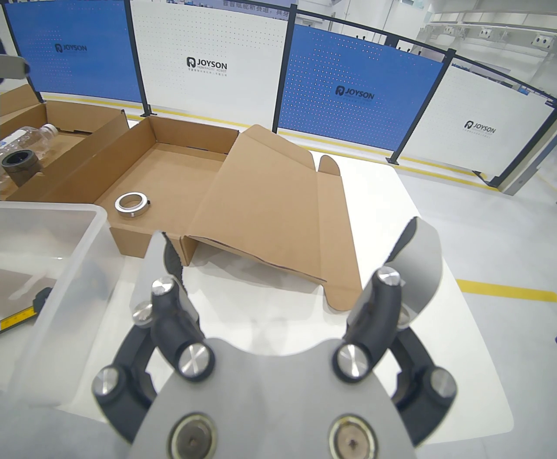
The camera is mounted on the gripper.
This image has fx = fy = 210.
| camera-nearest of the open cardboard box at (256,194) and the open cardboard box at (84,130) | the open cardboard box at (256,194) |
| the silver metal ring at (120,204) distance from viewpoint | 34cm |
